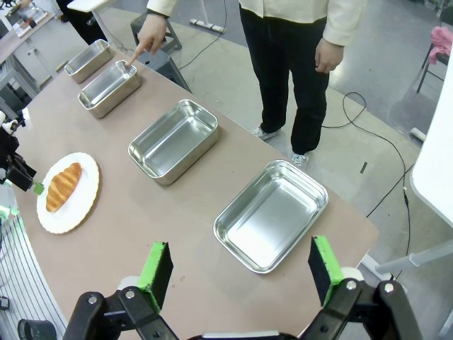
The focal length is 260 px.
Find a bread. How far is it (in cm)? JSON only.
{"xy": [64, 183], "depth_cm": 54.3}
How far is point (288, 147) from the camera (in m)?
1.554
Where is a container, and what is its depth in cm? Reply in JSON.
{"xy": [178, 138], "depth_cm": 58.2}
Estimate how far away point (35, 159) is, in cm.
65.8
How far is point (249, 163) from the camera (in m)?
0.526
